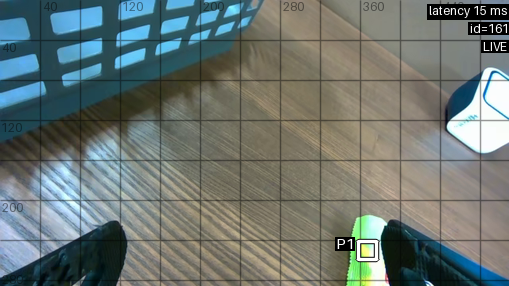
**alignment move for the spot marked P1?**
10.2 centimetres right, then 11.7 centimetres down

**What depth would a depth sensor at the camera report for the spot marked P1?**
23.1 centimetres

